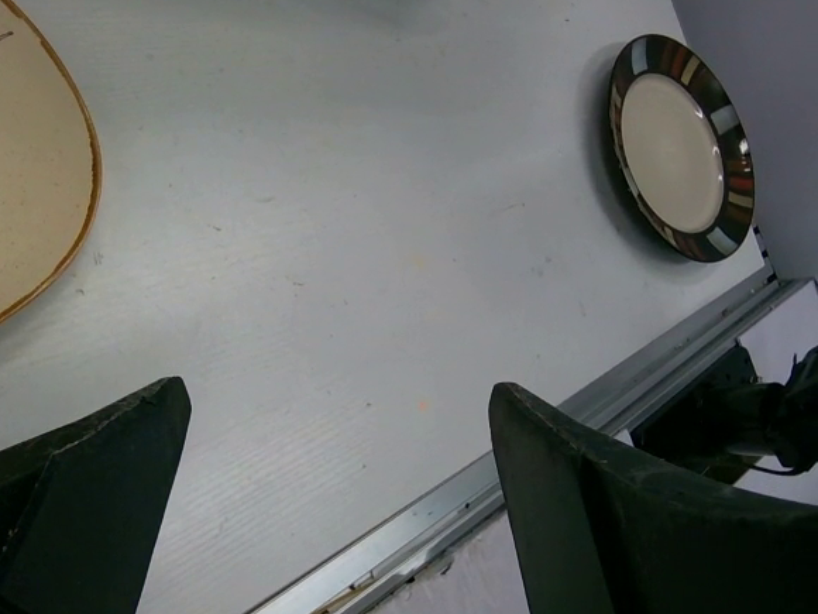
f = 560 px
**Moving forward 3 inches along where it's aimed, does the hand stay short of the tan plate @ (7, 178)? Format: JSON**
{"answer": true}

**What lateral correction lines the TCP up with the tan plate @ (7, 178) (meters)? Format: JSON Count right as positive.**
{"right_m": -0.163}

